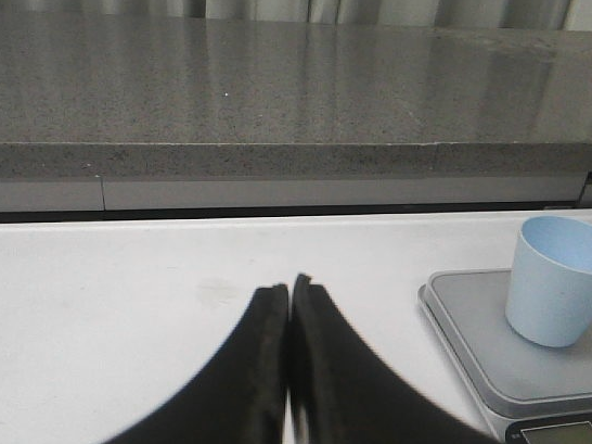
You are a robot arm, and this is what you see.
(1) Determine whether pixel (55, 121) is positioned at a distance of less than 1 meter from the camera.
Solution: Yes.
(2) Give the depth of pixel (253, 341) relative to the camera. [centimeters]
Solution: 9.4 centimeters.
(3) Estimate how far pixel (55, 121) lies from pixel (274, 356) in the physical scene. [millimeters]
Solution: 573 millimeters.
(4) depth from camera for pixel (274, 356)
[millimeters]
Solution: 90 millimeters.
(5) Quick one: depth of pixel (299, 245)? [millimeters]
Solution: 579 millimeters.
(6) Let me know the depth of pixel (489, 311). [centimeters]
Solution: 45.3 centimeters.
